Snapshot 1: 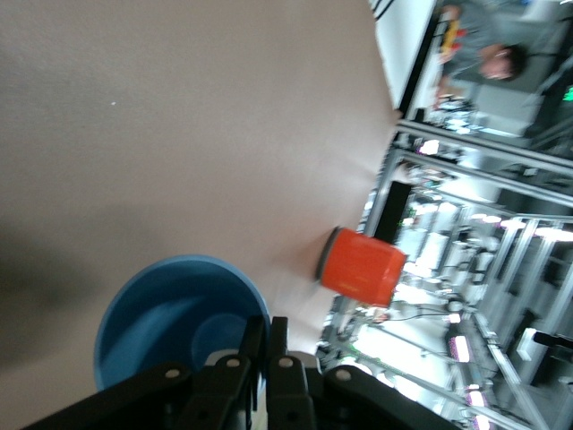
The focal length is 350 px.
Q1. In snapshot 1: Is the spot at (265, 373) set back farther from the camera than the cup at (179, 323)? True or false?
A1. False

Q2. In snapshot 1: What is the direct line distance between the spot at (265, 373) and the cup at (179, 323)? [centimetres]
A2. 7.8 centimetres

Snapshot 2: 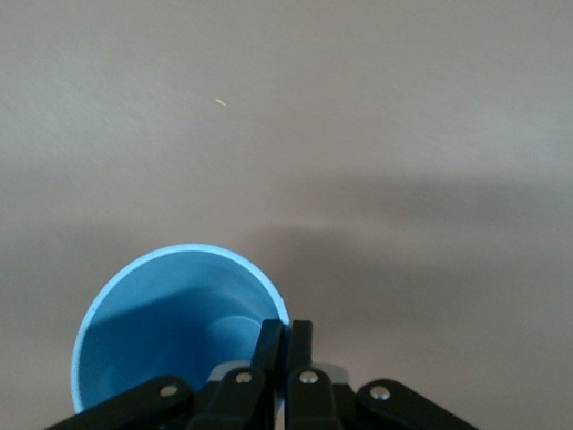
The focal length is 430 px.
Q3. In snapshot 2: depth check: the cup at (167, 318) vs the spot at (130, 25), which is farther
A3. The spot at (130, 25)

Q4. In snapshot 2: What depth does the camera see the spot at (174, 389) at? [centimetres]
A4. 11.7 centimetres

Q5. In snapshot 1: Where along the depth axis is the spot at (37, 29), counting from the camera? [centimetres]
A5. 16.5 centimetres

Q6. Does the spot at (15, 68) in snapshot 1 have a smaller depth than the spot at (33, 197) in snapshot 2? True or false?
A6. True

